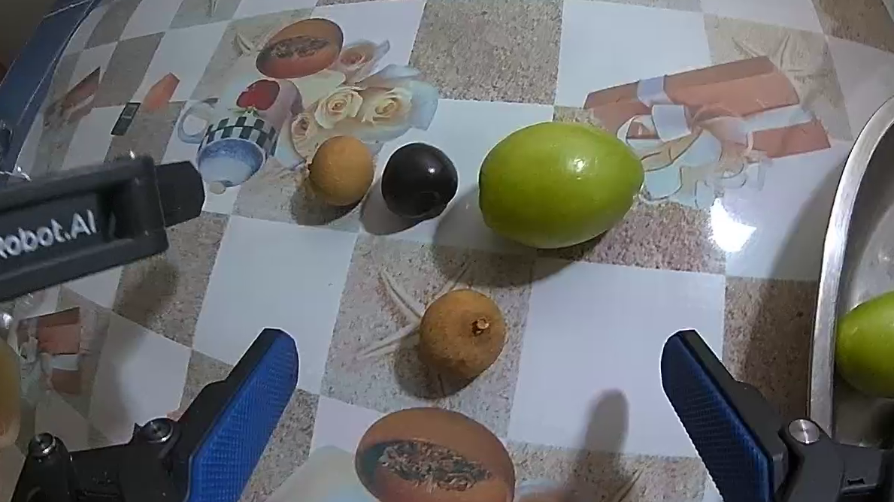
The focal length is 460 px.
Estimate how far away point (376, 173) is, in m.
0.179
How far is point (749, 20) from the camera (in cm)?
17.8
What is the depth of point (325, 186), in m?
0.160
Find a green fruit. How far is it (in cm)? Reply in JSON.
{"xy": [555, 185], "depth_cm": 12.8}
